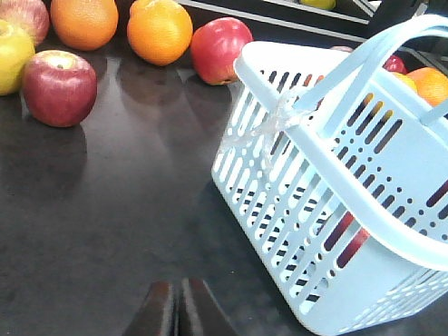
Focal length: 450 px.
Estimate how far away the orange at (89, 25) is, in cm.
62.1
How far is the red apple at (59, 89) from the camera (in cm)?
48.6
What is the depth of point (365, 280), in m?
0.336
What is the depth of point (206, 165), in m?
0.541
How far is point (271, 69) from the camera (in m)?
0.460
